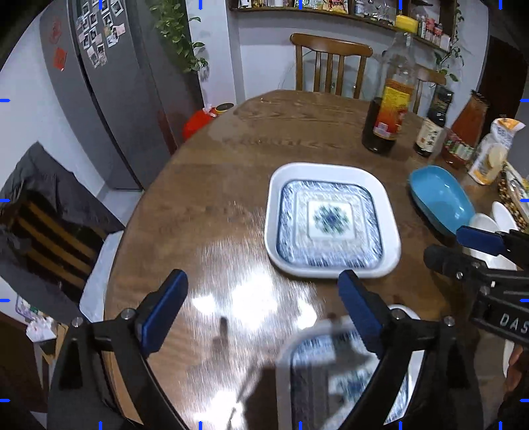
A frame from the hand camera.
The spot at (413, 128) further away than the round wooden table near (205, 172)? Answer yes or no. Yes.
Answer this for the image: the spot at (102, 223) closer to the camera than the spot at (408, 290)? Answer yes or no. No.
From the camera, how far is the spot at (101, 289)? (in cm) Roughly 48.9 centimetres.
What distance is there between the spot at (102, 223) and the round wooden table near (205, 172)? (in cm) 62.3 centimetres or so.
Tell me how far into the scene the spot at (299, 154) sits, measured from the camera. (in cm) It's 30.1 centimetres away.
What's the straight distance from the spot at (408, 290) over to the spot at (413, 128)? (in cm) It comes to 41.4 centimetres.
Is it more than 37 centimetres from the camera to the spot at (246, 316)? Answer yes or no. No.
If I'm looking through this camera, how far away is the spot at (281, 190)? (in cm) 25.3 centimetres from the camera.
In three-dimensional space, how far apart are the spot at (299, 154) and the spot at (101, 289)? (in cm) Somewhere around 72.3 centimetres.
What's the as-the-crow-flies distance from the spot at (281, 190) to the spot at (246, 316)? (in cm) Somewhere around 15.4 centimetres.
